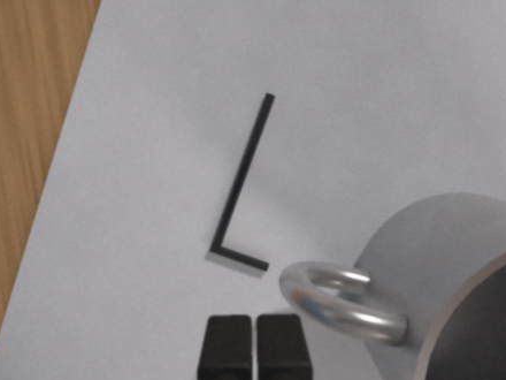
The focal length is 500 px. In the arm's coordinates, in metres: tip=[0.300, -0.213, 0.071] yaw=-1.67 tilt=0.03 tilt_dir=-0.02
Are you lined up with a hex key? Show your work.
Hex key: at (238, 189)
Spot straight below the gripper: (253, 241)
Error right in the image ~ -0.006 m
Error up in the image ~ 0.023 m
Image right, in the arm's axes = (cos(yaw), sin(yaw)) = (cos(-1.67), sin(-1.67)) = (-0.099, -0.995)
Image up, in the arm's axes = (-sin(yaw), cos(yaw)) = (0.995, -0.099)
Move = error right * image right + error up * image up = -0.006 * (-0.099, -0.995) + 0.023 * (0.995, -0.099) = (0.023, 0.004) m
Target = tip + move = (0.300, -0.213) + (0.023, 0.004) = (0.323, -0.209) m
Length of the move = sqrt(0.023**2 + 0.004**2) = 0.023 m
Lined up (within 0.02 m)? 0.023 >= 0.02, so no
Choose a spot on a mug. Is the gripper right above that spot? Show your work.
Mug: at (499, 329)
Spot straight below the gripper: (253, 241)
Error right in the image ~ 0.105 m
Error up in the image ~ -0.040 m
Image right, in the arm's axes = (cos(yaw), sin(yaw)) = (cos(-1.67), sin(-1.67)) = (-0.099, -0.995)
Image up, in the arm's axes = (-sin(yaw), cos(yaw)) = (0.995, -0.099)
Move = error right * image right + error up * image up = 0.105 * (-0.099, -0.995) + (-0.040) * (0.995, -0.099) = (-0.050, -0.101) m
Target = tip + move = (0.300, -0.213) + (-0.050, -0.101) = (0.250, -0.314) m
Length of the move = sqrt((-0.050)**2 + (-0.101)**2) = 0.113 m
Lined up (within 0.02 m)? 0.113 >= 0.02, so no
